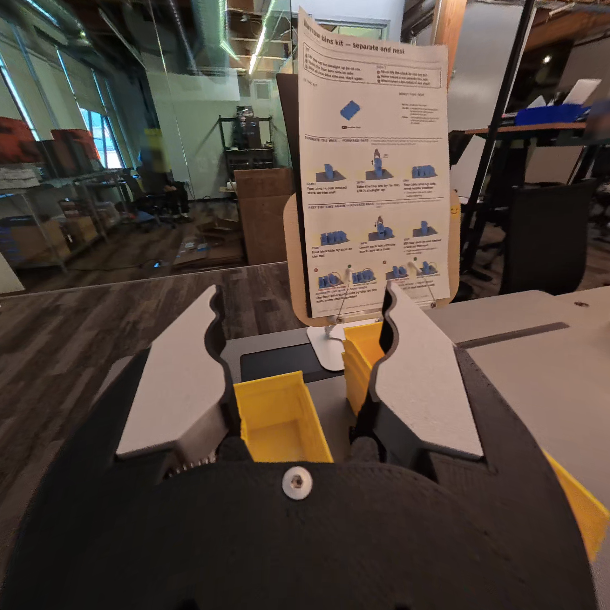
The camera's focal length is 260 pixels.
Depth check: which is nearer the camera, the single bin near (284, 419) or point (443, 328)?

The single bin near (284, 419)

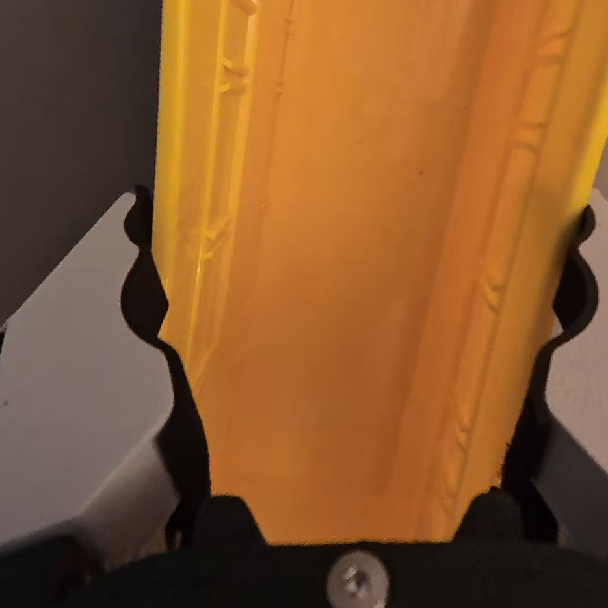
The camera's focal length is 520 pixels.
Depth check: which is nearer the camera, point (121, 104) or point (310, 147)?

Point (310, 147)

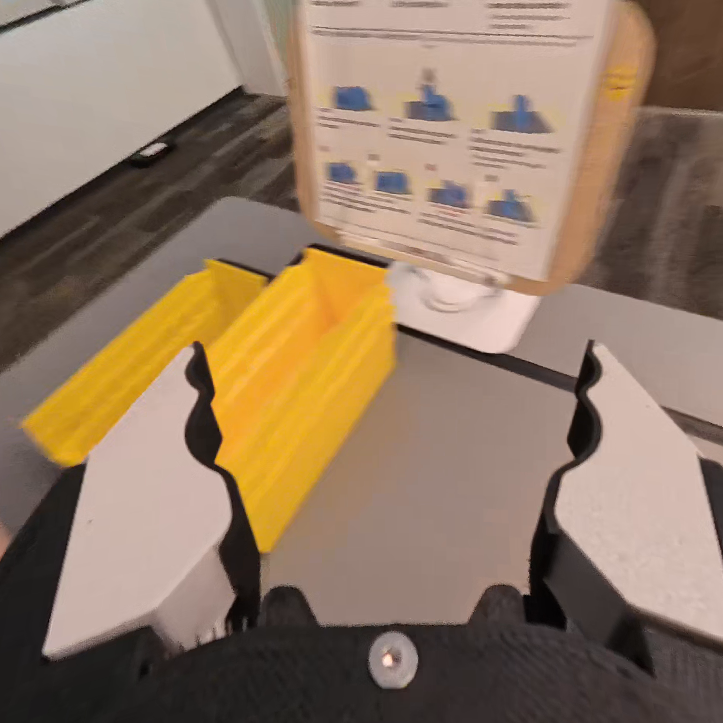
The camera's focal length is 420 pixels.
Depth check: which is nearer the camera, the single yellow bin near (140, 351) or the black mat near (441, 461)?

The black mat

